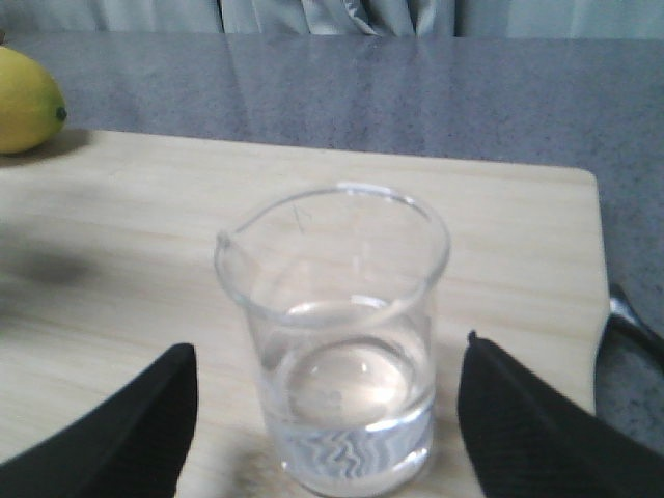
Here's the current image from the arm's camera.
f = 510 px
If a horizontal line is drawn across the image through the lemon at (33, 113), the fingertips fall below it.
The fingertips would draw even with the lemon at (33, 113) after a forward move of 0.204 m.
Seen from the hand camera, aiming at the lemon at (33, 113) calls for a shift up.
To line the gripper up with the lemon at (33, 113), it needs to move 0.171 m to the left.
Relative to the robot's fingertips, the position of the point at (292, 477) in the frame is lower.
